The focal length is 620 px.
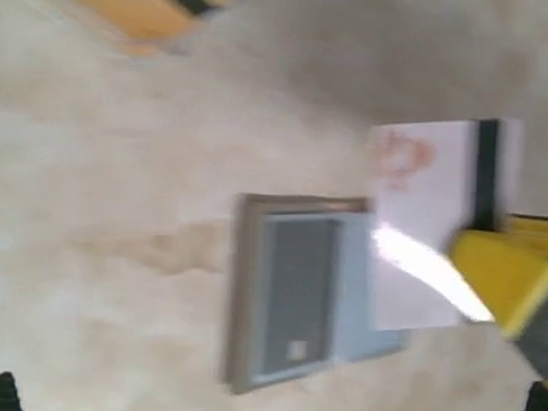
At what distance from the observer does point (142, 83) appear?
0.274 meters

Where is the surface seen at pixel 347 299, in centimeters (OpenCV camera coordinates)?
(4.5, 5.8, 37.9)

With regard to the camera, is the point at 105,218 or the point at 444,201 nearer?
the point at 444,201

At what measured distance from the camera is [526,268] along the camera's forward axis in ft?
0.728

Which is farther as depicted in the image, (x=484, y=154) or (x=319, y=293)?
(x=319, y=293)

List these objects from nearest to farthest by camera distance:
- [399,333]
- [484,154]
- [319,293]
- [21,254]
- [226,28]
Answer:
[484,154]
[21,254]
[226,28]
[319,293]
[399,333]

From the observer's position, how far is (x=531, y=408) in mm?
92

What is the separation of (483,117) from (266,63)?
0.222 metres

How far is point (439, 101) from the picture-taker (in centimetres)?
42.8

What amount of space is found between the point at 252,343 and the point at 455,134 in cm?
16.5

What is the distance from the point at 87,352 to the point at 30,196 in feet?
0.252

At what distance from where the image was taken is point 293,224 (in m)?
0.339

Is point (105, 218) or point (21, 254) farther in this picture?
point (105, 218)

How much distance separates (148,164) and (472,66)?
0.906ft

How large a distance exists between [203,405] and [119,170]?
0.136 meters

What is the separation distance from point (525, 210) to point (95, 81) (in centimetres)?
41.0

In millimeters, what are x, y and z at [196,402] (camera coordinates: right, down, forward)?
(-40, 103, 322)

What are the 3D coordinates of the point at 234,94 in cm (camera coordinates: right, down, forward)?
(-2.0, -5.6, 30.9)

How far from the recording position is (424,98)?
16.32 inches

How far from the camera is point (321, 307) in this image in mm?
363

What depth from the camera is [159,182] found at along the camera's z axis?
11.32 inches

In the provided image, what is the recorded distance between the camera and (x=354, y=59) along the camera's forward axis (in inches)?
14.30

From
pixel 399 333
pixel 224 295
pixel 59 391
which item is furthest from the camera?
pixel 399 333
